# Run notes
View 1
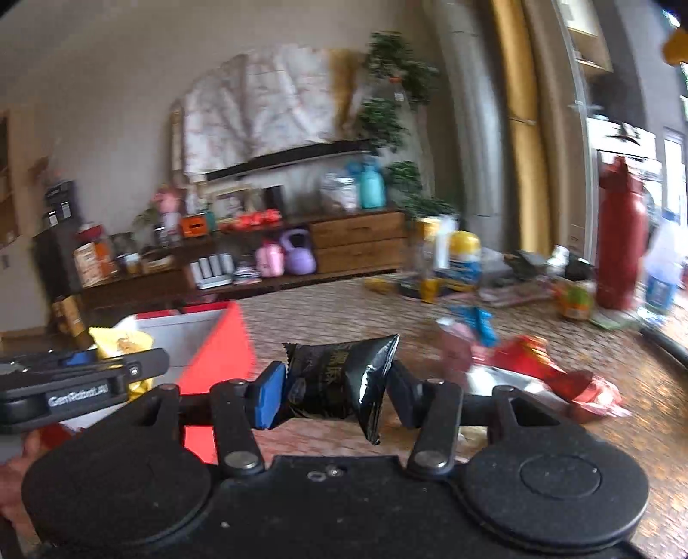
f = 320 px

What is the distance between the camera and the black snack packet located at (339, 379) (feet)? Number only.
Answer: 0.4
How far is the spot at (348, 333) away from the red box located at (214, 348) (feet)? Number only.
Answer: 0.8
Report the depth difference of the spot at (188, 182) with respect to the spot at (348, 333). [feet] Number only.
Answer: 4.2
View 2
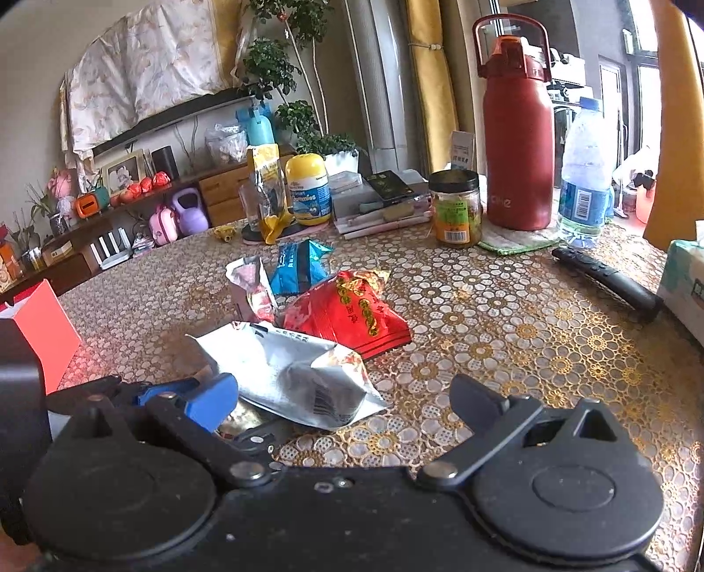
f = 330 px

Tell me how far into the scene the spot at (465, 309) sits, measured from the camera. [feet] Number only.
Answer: 0.9
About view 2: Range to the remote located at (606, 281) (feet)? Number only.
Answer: 0.8
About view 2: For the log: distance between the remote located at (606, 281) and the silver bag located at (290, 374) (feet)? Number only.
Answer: 1.0
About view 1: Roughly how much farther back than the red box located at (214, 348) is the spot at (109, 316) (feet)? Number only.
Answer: 5.6
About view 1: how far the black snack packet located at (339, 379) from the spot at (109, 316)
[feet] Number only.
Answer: 8.7
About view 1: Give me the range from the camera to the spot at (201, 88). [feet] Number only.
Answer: 5.3
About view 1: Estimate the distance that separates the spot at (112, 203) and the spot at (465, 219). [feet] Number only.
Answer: 8.3
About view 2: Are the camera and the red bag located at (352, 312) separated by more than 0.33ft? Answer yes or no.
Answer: yes
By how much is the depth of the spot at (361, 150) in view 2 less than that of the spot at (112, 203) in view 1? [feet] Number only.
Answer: 1.2
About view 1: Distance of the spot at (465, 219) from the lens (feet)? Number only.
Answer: 5.6
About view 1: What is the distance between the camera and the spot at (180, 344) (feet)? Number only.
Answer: 1.5
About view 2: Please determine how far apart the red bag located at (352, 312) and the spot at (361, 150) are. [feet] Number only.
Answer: 5.2
